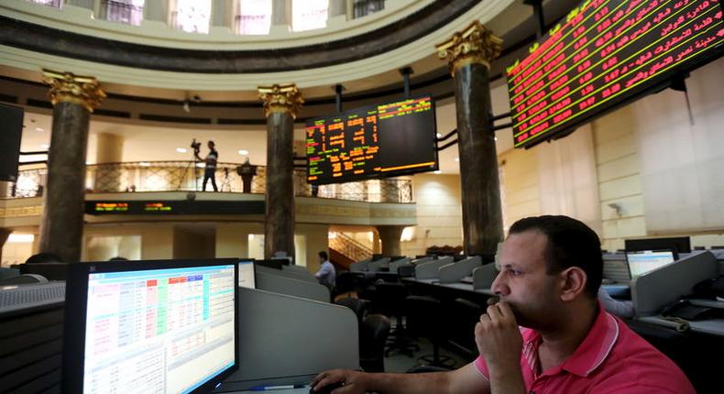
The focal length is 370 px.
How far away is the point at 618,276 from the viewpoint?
3.75 meters

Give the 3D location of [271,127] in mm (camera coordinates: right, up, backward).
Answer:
(-1909, 1463, -7895)

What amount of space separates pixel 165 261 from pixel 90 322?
247 mm

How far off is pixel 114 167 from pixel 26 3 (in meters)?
4.81

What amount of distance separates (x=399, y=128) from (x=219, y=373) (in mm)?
5638

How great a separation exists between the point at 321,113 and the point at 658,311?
29.5 feet

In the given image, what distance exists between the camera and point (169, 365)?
3.27 ft

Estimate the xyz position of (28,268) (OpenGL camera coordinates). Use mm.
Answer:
(-2987, -637, -3348)

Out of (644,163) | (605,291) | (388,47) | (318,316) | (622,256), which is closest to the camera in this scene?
(318,316)

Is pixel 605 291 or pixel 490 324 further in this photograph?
pixel 605 291

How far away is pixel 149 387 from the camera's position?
928 millimetres

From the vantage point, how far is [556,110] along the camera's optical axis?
449 cm

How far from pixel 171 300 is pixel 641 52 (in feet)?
14.0

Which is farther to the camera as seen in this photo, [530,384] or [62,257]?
[62,257]

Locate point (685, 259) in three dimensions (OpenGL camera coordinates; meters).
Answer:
(2.35, -0.46, -2.71)

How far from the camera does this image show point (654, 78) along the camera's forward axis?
10.9ft

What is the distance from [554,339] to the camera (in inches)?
39.1

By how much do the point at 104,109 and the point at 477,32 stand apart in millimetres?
9270

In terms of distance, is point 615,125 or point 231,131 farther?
point 231,131

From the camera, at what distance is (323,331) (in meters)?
1.51

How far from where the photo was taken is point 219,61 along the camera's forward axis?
823 centimetres

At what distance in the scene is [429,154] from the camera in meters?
6.23

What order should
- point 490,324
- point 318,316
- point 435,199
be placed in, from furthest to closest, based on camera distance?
point 435,199 → point 318,316 → point 490,324
